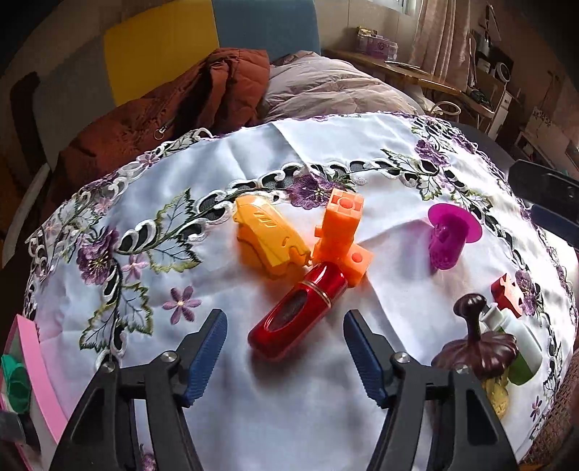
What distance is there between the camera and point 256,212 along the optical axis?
0.155 m

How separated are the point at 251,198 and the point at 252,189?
0.136ft

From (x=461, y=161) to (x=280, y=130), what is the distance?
0.953ft

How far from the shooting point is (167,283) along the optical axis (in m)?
0.149

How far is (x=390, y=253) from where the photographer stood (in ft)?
0.546

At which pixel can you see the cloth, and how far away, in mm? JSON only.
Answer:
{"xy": [297, 406], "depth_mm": 110}

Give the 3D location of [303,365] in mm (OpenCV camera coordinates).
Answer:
(11, 69, 124)

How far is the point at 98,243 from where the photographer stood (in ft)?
0.571

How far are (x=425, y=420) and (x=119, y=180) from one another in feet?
1.271

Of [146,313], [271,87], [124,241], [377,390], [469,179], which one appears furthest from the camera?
[271,87]

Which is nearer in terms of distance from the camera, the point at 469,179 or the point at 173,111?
the point at 469,179

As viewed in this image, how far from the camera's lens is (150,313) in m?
0.136

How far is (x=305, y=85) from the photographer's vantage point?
38.5cm

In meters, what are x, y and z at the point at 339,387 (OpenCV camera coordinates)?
(0.033, 0.082, 0.116)

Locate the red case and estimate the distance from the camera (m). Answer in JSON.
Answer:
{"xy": [297, 313], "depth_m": 0.120}

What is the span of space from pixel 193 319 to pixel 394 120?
39.7cm

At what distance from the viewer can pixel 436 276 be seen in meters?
0.156

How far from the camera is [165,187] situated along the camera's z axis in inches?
8.10
